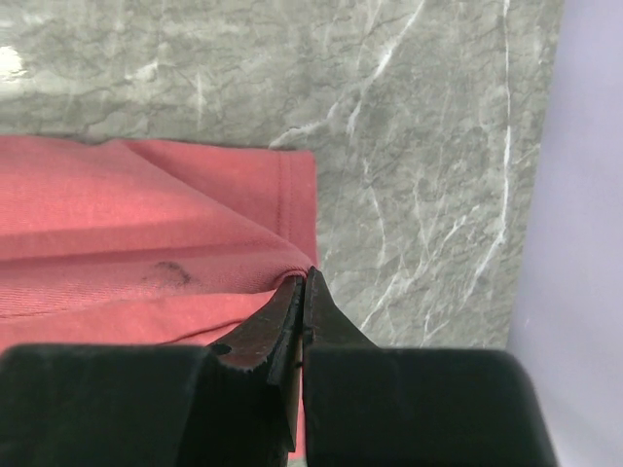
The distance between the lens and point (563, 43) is 302 millimeters.
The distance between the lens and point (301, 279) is 130 millimeters.
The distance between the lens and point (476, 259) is 335 millimeters.
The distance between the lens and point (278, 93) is 223 millimeters.
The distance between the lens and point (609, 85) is 295 millimeters.
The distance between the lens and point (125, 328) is 219 millimeters.
